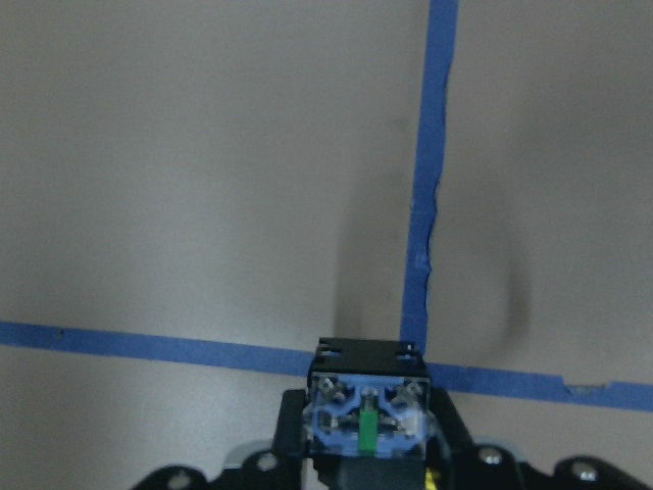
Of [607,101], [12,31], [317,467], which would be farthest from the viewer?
[12,31]

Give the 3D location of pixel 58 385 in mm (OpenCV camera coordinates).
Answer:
(-110, 56, 192)

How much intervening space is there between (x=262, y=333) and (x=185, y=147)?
77mm

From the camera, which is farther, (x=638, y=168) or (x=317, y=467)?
(x=638, y=168)

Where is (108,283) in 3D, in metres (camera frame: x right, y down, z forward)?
(-0.086, 0.014, 0.187)

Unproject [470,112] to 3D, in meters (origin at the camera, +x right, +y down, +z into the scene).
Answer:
(0.051, -0.047, 0.168)

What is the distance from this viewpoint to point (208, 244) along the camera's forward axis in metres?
0.181

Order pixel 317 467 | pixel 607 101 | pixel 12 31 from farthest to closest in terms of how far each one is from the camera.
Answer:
pixel 12 31
pixel 607 101
pixel 317 467

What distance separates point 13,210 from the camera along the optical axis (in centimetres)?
18.9

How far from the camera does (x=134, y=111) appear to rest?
0.593ft

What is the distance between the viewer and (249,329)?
18.2 centimetres

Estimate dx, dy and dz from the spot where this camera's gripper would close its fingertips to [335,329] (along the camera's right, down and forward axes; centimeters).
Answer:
(-0.9, -2.7, 1.8)

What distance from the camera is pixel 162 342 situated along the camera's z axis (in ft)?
0.610

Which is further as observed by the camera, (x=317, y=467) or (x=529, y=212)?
(x=529, y=212)

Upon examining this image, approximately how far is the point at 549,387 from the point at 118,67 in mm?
200

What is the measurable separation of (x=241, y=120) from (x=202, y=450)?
12.9cm

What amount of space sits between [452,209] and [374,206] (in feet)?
0.091

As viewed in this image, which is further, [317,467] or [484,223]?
[484,223]

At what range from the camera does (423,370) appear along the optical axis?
0.442ft

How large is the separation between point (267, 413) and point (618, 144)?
16.0cm

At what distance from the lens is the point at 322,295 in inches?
7.00

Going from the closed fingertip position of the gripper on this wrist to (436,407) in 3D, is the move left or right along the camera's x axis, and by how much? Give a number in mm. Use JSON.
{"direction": "right", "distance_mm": 20}

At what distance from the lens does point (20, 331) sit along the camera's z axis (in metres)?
0.192

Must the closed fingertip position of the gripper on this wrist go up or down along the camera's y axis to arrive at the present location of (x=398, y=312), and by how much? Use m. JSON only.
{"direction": "up", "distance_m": 0.033}

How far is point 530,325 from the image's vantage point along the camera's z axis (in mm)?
170

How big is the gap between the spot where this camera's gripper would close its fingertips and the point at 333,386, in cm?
3.6

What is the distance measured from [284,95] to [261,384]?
0.359 feet
